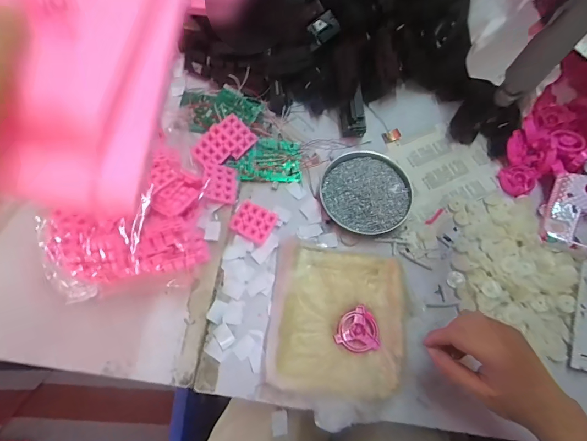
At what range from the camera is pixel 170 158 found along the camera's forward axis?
48.4 cm

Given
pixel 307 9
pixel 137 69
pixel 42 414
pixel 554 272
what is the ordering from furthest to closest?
1. pixel 42 414
2. pixel 307 9
3. pixel 554 272
4. pixel 137 69

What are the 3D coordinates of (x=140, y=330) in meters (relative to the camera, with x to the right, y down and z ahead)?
(-0.194, 0.139, 0.440)

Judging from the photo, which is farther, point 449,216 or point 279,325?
point 449,216

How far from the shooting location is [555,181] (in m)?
0.515

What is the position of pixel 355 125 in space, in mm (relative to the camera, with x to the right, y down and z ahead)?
(99, -151, 561)

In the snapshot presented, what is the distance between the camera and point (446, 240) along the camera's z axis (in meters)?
0.513

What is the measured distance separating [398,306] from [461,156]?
29.2 centimetres

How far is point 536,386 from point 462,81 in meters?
0.442

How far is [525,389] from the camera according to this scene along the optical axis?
313 millimetres

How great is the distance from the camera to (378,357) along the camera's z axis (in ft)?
1.398

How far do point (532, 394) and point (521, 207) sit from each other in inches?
11.97

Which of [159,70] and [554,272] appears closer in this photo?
[159,70]

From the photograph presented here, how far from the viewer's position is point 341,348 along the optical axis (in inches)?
17.12

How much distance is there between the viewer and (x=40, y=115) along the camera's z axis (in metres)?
0.119

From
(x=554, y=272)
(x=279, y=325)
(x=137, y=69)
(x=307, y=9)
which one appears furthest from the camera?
(x=307, y=9)

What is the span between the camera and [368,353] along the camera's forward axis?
0.430m

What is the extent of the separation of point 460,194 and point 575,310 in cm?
21.3

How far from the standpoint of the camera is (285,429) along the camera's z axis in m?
0.456

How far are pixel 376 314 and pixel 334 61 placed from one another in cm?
41.1

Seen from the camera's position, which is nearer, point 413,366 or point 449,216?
point 413,366

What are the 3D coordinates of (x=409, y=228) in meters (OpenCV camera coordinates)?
(0.172, 0.012, 0.521)

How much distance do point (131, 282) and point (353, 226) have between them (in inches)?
12.25
